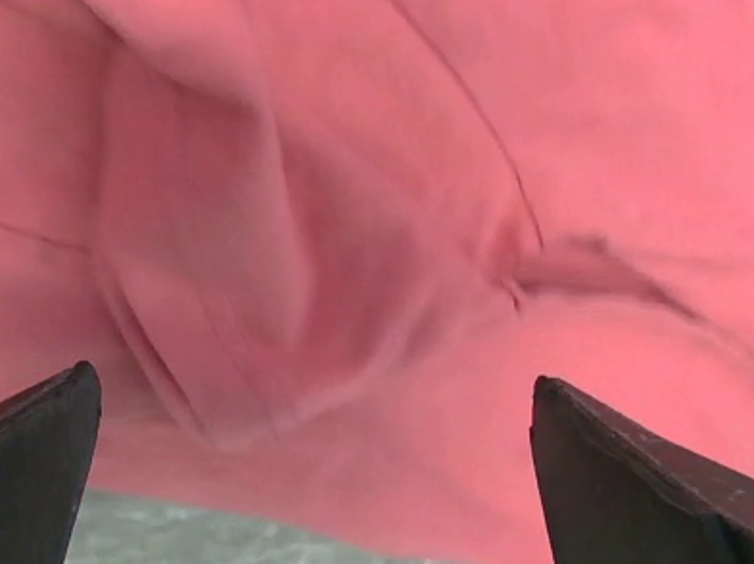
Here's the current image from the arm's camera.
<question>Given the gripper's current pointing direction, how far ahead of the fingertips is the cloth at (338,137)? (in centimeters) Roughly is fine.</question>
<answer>Estimated 10 cm.</answer>
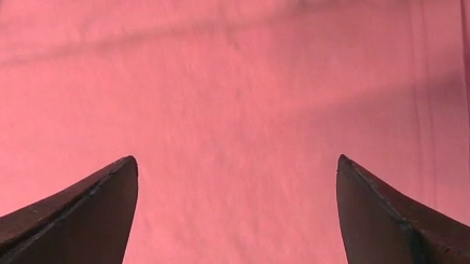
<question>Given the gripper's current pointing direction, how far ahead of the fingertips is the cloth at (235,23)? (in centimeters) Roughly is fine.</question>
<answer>Estimated 9 cm.</answer>
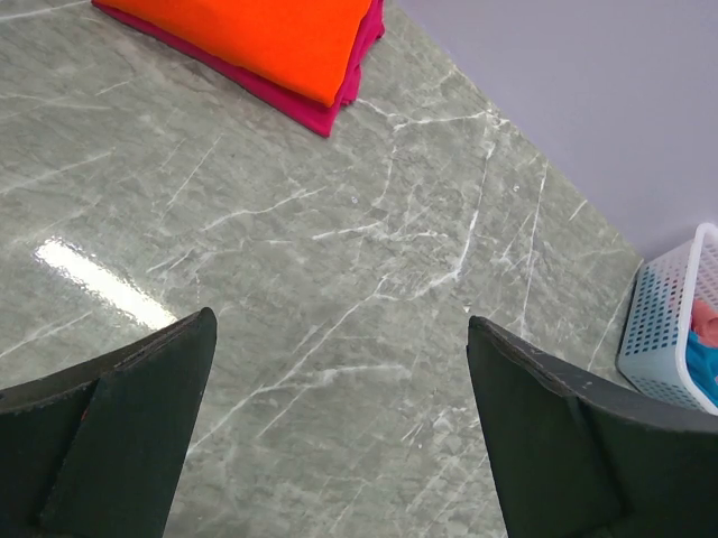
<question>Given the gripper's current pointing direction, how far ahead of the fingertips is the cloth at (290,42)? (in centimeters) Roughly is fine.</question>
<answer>Estimated 32 cm.</answer>
